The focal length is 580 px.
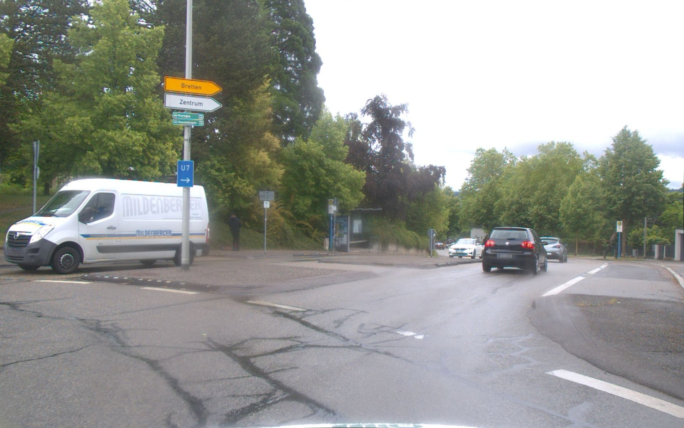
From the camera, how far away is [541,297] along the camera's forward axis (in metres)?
10.9

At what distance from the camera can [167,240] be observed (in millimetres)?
16803

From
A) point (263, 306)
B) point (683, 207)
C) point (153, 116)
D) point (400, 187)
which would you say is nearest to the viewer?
point (263, 306)

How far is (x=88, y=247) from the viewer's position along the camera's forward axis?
1483 cm

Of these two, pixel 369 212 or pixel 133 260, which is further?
pixel 369 212

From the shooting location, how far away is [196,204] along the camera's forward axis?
58.3 ft

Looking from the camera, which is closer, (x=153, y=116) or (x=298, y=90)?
(x=153, y=116)

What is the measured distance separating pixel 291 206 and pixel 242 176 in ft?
18.4

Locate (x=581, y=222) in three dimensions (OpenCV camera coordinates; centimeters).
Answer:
(2779, 137, 6834)

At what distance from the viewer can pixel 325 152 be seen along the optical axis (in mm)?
38988

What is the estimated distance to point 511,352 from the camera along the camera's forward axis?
6.41 metres

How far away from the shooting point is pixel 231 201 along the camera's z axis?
112ft

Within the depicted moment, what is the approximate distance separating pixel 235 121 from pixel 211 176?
463 cm

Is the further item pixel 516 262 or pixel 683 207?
pixel 683 207

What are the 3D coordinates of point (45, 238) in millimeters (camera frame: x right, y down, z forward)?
(-7461, 664, 14193)

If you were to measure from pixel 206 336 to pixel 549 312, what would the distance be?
201 inches

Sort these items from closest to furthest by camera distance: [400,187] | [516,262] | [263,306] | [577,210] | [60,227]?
[263,306] < [60,227] < [516,262] < [400,187] < [577,210]

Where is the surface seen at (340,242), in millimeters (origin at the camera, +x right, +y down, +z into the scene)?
(-532, 2093, 39637)

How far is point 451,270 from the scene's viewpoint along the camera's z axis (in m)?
18.9

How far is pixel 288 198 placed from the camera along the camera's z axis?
39118 mm

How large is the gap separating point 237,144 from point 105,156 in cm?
999

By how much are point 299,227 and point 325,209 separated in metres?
2.21

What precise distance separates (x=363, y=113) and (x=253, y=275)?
35.6 metres
